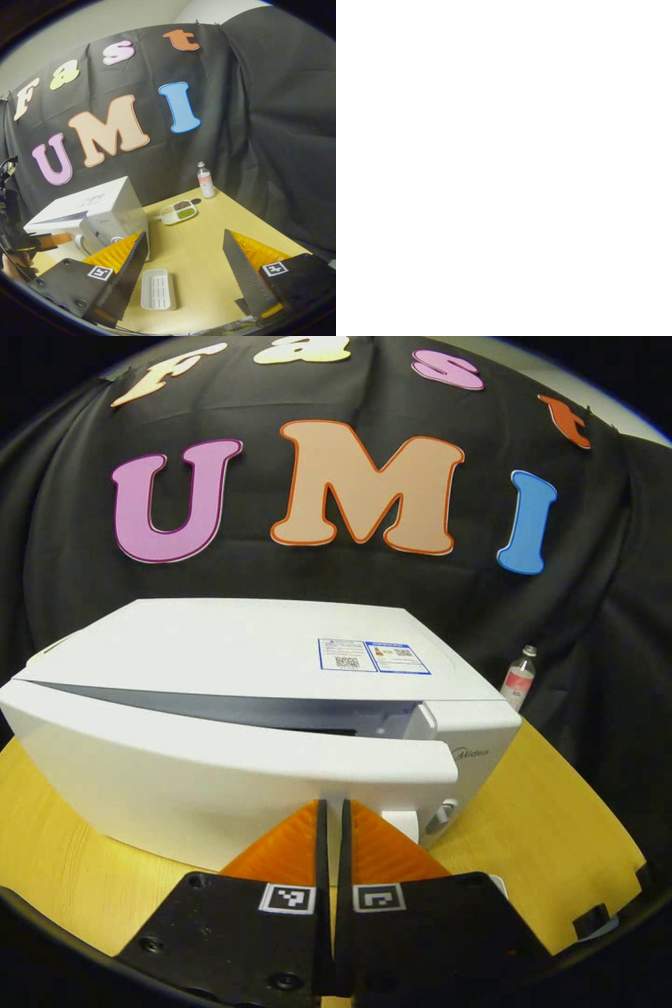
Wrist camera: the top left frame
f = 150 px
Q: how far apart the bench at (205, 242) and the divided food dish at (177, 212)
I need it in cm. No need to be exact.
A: About 24 centimeters, straight-line.
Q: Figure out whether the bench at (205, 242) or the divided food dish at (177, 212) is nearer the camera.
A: That's the bench.
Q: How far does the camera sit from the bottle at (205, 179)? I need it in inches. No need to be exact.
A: I'd estimate 26 inches.
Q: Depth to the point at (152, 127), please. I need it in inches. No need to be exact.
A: 28 inches, roughly.
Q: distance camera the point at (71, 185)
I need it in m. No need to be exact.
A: About 0.73 meters.
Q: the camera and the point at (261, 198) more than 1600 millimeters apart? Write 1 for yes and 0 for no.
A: 0
